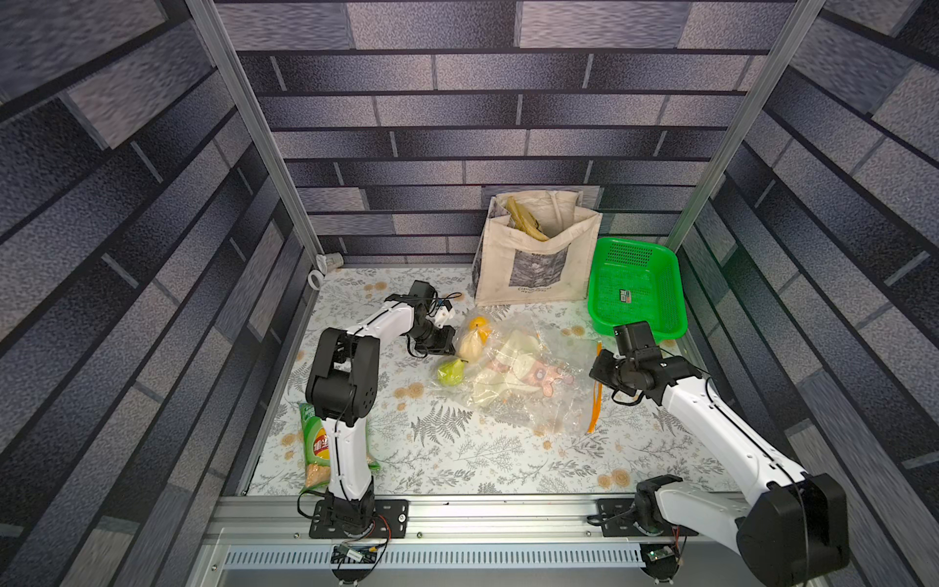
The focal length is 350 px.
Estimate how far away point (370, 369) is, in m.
0.549
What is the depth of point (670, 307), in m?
1.049
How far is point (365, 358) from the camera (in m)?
0.538
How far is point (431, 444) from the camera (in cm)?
85.8
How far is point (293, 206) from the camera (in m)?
1.049
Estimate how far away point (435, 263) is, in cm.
128.1
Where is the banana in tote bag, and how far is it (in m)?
(524, 219), 0.965 m
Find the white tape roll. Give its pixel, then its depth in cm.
(325, 262), 117.2 cm
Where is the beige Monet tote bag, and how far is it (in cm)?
(510, 265), 99.5 cm
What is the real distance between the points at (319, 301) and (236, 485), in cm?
53.0
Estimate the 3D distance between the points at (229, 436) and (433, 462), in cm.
46.5
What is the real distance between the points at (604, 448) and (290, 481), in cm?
73.4
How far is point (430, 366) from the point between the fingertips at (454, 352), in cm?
8.3
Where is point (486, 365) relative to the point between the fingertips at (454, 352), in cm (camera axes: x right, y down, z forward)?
8.8, 3.0, -1.9
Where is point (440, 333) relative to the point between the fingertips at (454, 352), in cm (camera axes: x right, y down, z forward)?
-3.0, -6.2, -8.2
